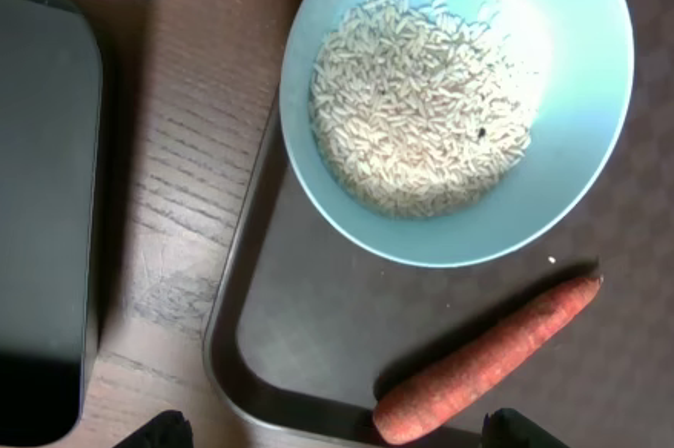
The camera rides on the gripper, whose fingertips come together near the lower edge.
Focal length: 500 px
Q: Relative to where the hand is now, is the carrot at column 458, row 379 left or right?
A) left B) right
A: B
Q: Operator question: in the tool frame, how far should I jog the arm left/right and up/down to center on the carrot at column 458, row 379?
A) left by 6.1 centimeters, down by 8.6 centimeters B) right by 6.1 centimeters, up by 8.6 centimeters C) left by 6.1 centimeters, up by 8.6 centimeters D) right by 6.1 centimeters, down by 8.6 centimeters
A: D
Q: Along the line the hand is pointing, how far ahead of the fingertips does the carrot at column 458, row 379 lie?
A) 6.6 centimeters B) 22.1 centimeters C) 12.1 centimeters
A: C
